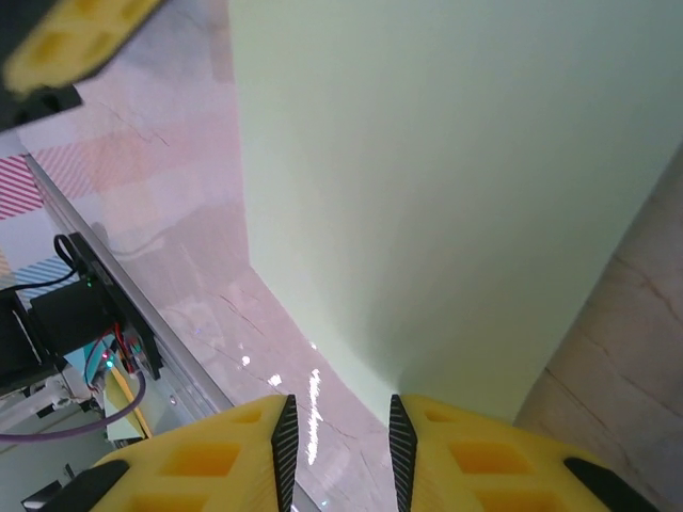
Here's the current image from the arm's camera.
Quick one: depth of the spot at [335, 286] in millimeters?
111 mm from the camera.

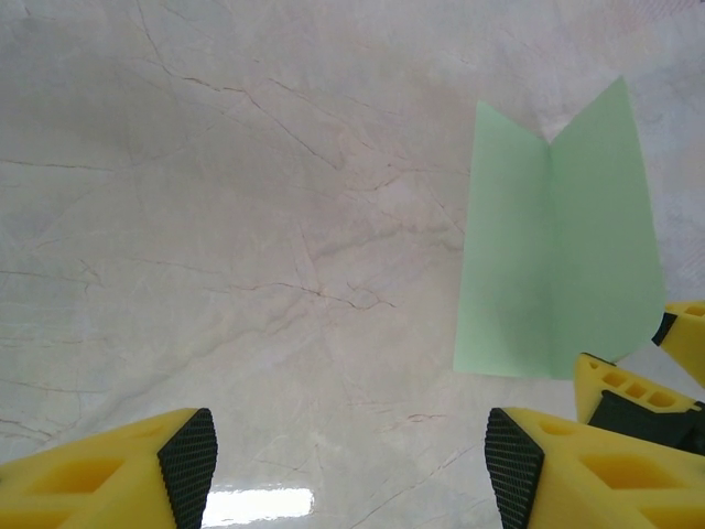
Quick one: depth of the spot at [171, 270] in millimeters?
179 mm from the camera.

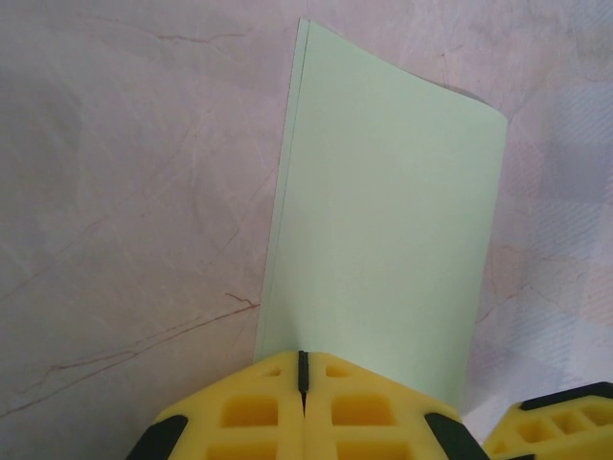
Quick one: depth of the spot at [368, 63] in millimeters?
93 mm from the camera.

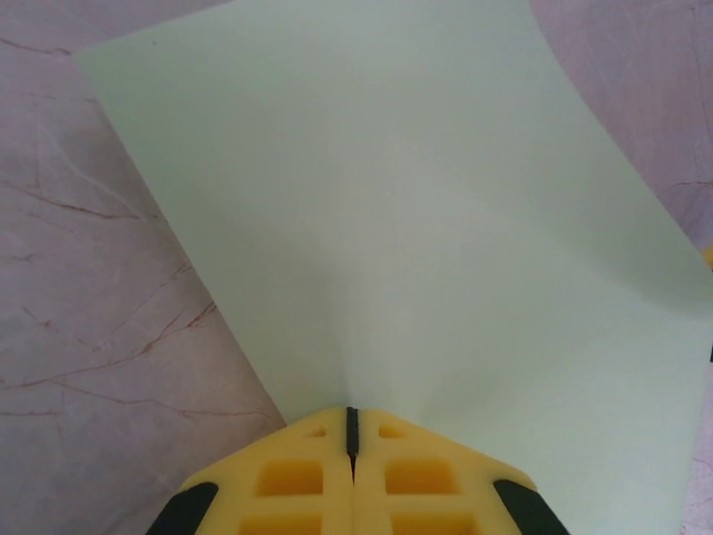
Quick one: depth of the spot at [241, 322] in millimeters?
82 mm from the camera.

